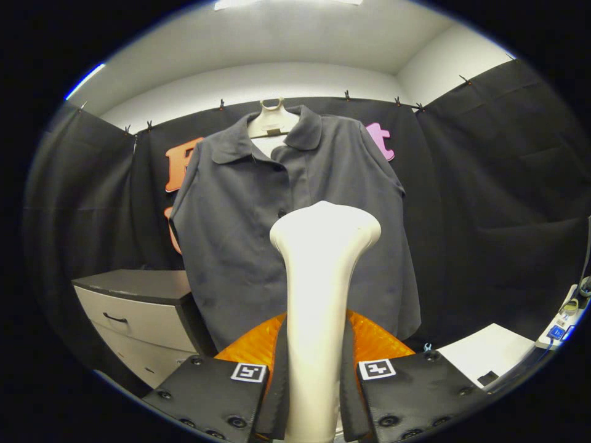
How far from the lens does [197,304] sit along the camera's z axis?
331 millimetres

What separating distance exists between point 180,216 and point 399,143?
1.356m

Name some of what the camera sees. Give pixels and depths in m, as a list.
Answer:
- hanging shirt [235, 234]: 0.371 m
- garment steamer [318, 295]: 0.111 m

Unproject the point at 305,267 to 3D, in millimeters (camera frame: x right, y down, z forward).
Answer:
(6, 34, 126)

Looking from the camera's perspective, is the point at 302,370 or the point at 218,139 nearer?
the point at 302,370

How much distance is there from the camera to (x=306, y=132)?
39.8 cm

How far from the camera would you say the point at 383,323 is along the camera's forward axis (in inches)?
12.27

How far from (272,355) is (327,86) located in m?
2.428

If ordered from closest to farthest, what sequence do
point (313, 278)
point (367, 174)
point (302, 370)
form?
point (302, 370) < point (313, 278) < point (367, 174)

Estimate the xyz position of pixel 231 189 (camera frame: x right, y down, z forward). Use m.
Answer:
(-0.129, -0.075, 0.390)

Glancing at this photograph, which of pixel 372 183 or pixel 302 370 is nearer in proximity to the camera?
pixel 302 370

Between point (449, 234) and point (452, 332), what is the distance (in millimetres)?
775

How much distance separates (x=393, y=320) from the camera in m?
0.313

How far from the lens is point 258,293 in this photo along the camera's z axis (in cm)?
34.6

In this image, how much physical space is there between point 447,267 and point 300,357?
133.3 cm

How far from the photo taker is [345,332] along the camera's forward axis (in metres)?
0.096

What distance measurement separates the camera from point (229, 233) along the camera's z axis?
371 millimetres

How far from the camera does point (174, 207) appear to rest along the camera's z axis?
375 millimetres
